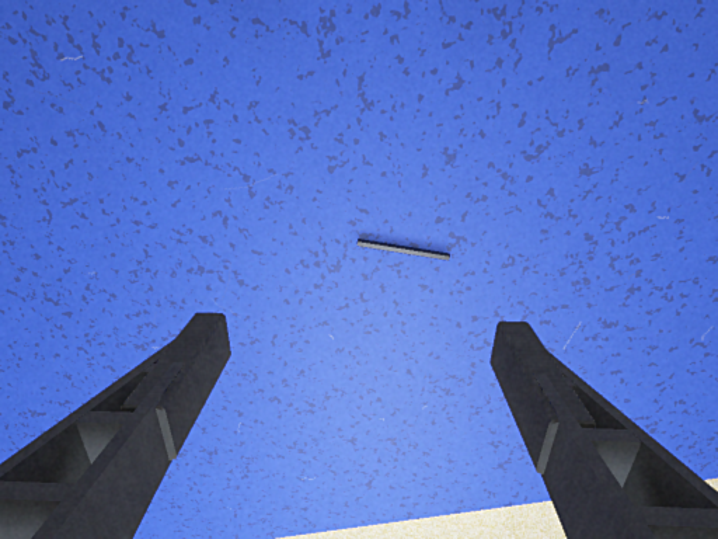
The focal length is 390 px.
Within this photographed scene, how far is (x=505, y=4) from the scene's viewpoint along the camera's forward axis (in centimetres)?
18.6

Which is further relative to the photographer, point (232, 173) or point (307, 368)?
point (307, 368)

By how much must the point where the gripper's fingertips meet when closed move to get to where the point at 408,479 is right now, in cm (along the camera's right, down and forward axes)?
(4.2, 15.7, 20.8)

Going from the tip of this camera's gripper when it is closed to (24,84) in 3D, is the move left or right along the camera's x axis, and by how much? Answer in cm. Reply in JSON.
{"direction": "left", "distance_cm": 18.4}

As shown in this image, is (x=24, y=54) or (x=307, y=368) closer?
(x=24, y=54)

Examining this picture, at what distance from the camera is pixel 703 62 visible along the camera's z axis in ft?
0.63

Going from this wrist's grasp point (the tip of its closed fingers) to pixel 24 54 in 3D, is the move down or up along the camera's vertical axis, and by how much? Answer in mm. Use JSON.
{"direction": "up", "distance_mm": 137}

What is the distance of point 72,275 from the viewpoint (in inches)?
10.55

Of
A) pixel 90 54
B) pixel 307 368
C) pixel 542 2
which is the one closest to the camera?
pixel 542 2

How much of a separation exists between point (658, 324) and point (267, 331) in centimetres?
26.1

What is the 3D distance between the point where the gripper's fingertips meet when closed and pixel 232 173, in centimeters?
14.8

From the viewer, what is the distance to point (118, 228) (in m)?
0.25

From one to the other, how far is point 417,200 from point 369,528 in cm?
157.4

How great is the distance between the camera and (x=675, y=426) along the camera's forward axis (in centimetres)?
29.2

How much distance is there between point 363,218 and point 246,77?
0.10m

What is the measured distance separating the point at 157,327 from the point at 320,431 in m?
0.15

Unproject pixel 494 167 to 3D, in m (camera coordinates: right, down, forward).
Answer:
(0.075, -0.057, 0.219)

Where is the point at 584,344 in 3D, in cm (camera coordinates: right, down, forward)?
(15.3, 5.1, 26.6)

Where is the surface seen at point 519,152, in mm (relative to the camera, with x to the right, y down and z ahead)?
(88, -64, 214)

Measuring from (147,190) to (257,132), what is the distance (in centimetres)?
7.9

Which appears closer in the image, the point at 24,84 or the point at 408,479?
the point at 24,84

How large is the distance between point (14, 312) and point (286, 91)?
10.14 inches

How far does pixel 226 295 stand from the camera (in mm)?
267

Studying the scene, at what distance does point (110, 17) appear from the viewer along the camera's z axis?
0.20 metres

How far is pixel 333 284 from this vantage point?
25.8 centimetres

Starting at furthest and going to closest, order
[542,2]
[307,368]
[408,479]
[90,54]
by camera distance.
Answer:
[408,479]
[307,368]
[90,54]
[542,2]

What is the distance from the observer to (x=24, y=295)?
0.911 feet
